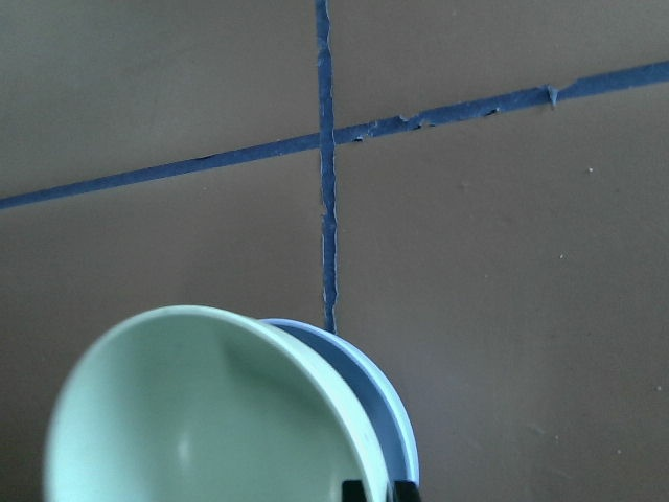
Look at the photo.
What is the depth value of the point at column 135, row 264? A rough figure will do.
I'd say 36 cm.

Which one is less deep in the scene, the point at column 402, row 177 or the point at column 142, row 229?
The point at column 402, row 177 is in front.

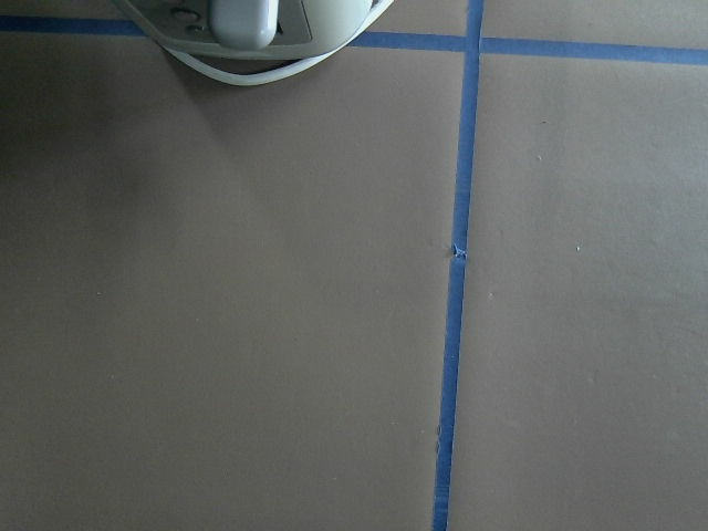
What is the depth value of the point at column 578, row 341? A rough figure will do.
I'd say 34 cm.

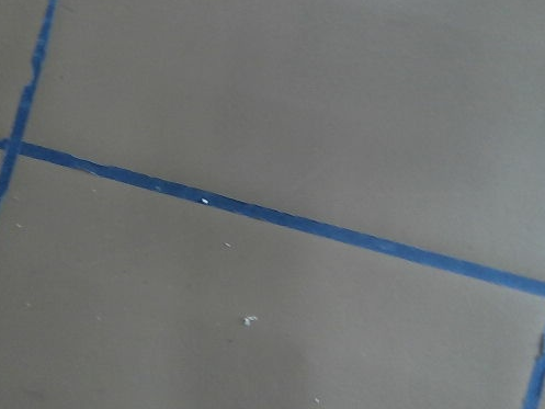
What is the depth value of the point at column 541, row 197? A rough figure will do.
I'd say 34 cm.

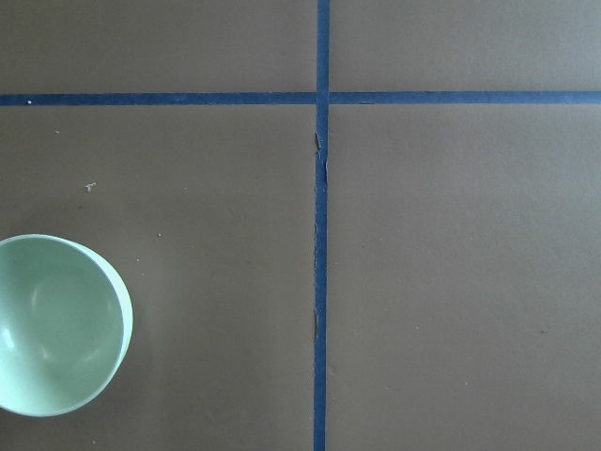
What is the depth value of the point at column 524, row 129? A rough figure will do.
I'd say 36 cm.

